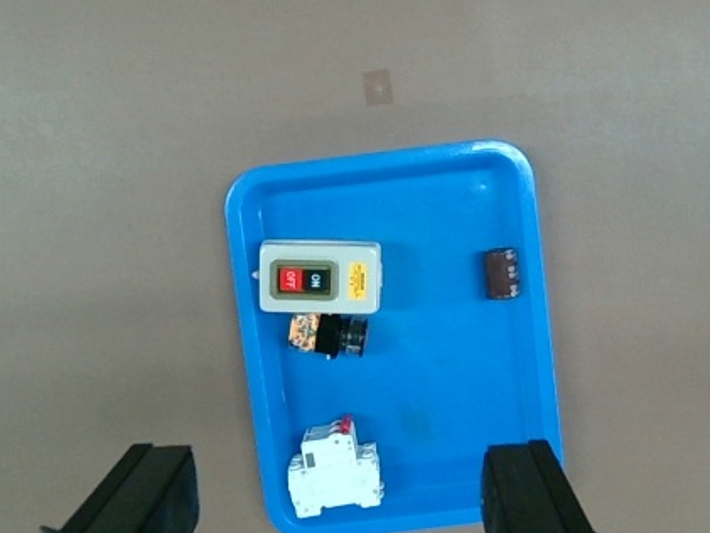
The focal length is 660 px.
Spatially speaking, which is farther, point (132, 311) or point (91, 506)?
point (132, 311)

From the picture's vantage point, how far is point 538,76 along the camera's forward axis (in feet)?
1.837

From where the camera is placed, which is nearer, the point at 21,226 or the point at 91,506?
the point at 91,506

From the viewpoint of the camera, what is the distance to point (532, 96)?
563mm

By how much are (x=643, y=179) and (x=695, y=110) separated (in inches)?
2.99

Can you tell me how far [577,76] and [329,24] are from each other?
22.3 cm

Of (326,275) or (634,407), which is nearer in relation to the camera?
(326,275)

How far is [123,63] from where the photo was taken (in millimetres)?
574

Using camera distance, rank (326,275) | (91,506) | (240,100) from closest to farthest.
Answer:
(91,506) → (326,275) → (240,100)

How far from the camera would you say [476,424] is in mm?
600

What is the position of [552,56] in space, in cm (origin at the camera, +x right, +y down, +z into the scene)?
(17.3, -18.4, 55.7)

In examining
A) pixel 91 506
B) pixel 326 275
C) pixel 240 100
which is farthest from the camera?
pixel 240 100

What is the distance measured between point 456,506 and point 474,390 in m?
0.102

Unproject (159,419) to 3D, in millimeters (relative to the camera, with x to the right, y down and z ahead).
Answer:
(-179, 139, 613)

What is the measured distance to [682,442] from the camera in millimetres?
595

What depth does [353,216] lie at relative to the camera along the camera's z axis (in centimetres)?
58.2

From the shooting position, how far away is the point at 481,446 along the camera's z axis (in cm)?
60.3

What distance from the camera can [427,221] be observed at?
1.900 ft

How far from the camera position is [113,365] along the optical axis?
0.609 meters

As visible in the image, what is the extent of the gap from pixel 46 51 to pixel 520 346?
1.626 ft

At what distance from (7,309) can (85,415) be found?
0.120 m

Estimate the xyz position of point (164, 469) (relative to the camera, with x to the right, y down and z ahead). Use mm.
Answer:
(-50, 54, 177)

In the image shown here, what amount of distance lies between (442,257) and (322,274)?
115 mm
